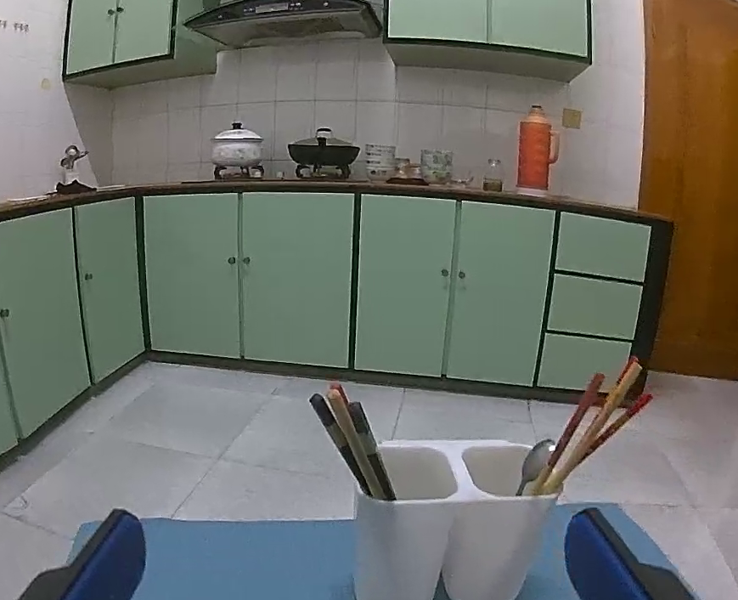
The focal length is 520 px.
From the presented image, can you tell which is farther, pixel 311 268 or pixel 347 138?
pixel 347 138

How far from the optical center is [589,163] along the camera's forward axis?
7.282 feet

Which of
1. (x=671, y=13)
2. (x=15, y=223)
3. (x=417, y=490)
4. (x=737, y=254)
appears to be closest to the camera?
(x=417, y=490)

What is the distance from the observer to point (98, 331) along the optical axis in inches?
71.35

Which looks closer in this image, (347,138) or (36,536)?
(36,536)

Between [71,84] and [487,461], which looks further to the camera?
[71,84]

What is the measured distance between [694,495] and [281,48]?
99.01 inches

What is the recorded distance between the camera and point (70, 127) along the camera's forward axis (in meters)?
2.181

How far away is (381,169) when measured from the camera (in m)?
1.982

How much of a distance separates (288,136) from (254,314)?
91.3cm

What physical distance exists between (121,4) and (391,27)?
4.087 feet

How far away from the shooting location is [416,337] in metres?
1.987

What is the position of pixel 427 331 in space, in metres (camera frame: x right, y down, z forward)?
(0.223, 0.119, 1.976)

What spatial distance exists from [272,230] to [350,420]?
5.816ft

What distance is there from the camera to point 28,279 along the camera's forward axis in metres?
1.389

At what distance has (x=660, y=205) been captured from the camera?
7.217 feet

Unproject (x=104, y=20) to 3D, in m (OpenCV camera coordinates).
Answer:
(-1.192, -1.346, 1.953)

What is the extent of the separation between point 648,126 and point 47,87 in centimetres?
278.5

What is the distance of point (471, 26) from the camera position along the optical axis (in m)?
1.759

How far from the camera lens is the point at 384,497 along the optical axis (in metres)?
0.319

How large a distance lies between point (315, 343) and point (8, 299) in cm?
117.5

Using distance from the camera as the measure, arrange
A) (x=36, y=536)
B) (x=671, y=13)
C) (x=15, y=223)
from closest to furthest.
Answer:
(x=36, y=536)
(x=15, y=223)
(x=671, y=13)

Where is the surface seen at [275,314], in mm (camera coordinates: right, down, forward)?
(-371, 56, 2062)
